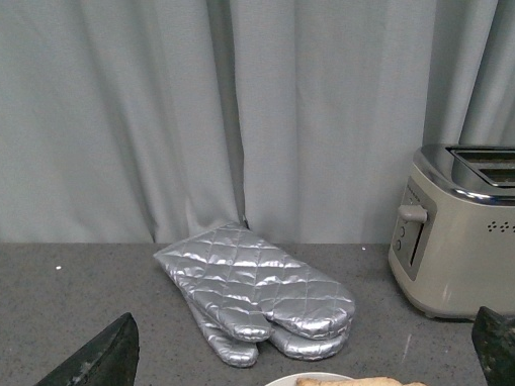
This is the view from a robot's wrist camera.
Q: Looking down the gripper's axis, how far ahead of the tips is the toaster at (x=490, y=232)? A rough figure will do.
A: Roughly 30 cm.
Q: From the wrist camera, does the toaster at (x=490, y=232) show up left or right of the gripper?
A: That's right.
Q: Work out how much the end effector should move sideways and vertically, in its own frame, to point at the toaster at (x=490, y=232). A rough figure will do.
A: Move 24 cm to the right and 14 cm down.
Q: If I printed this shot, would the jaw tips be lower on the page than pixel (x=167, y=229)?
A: Yes.
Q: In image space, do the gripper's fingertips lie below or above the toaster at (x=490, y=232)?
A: The gripper's fingertips appear below the toaster at (x=490, y=232) in the photo.
